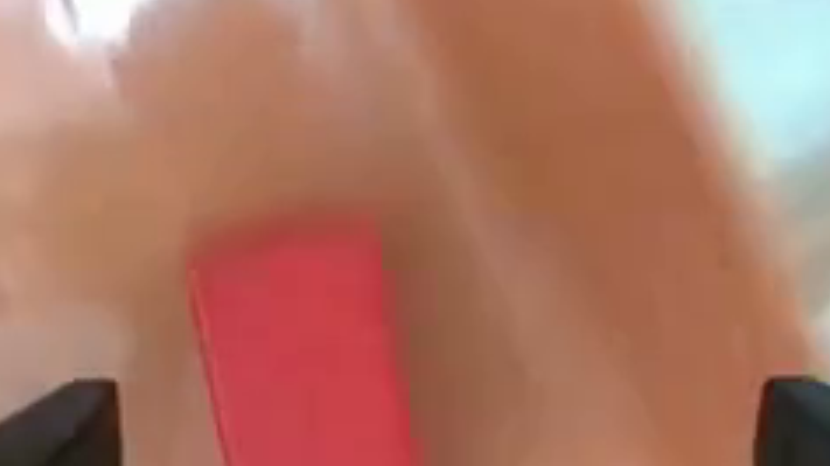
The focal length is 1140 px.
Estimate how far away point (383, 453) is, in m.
0.181
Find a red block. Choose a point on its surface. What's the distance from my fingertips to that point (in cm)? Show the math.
Where the fingertips would meet: pixel (441, 436), depth ≈ 11.0 cm
Red block: pixel (309, 422), depth ≈ 17.9 cm
Forward = object depth - fingertip depth = 17.9 - 11.0 = 6.9 cm
Right of the fingertips ≈ -1.4 cm
Down from the fingertips ≈ 1.0 cm
Distance = √(forward² + right² + down²) = √(6.9² + (-1.4)² + 1.0²) = 7.1 cm
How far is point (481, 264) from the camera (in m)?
0.207
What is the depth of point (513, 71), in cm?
20.3
